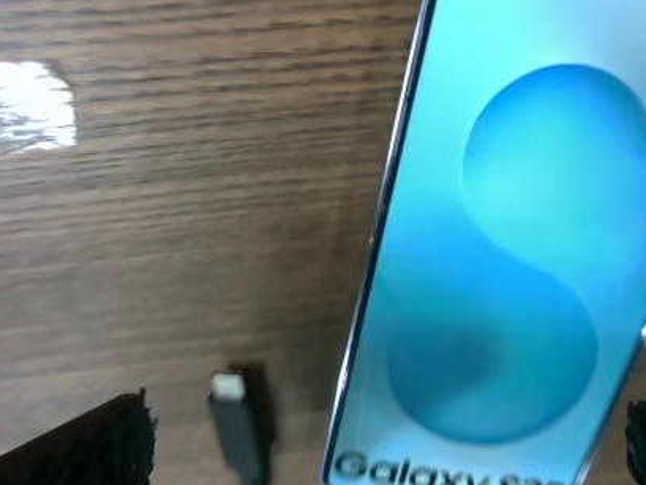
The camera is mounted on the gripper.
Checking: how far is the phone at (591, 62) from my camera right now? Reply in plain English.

From the lens, the phone at (591, 62) is about 0.099m away.

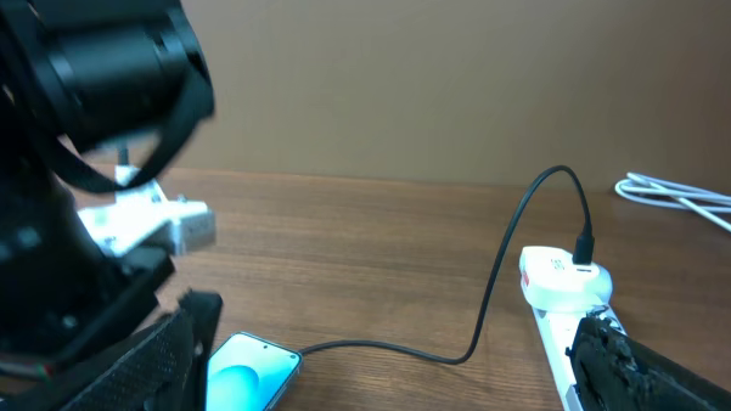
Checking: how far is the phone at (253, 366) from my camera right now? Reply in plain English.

From the lens, the phone at (253, 366) is about 0.291m away.

